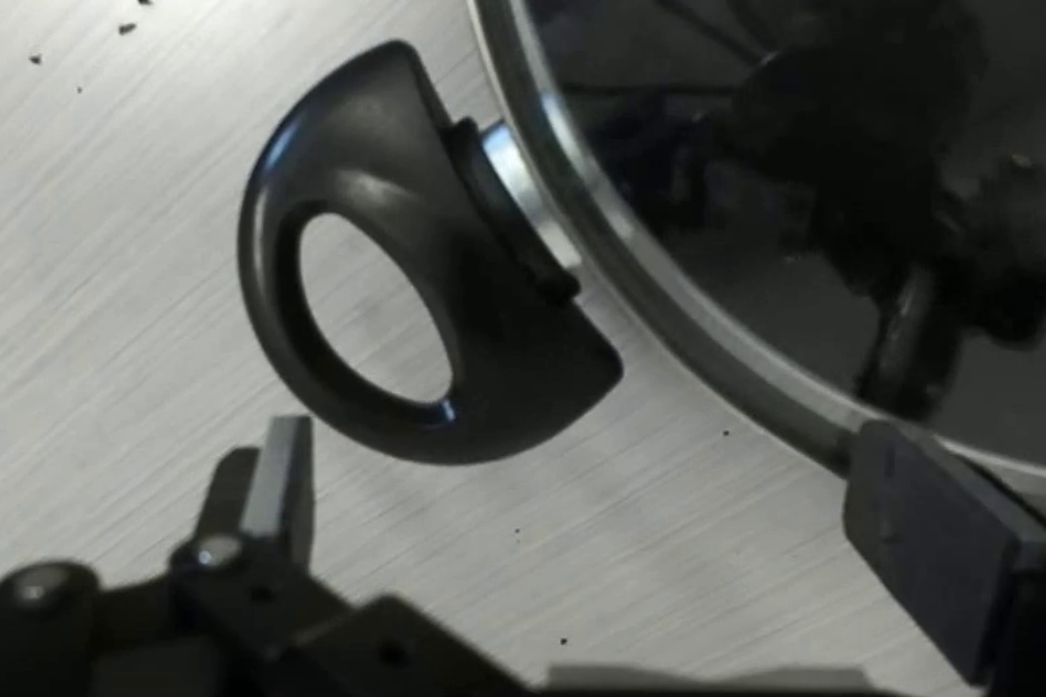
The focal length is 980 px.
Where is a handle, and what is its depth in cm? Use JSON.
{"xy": [506, 328], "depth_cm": 18.2}
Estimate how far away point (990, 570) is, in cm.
12.6
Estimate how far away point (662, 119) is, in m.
0.171
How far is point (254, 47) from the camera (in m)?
0.286
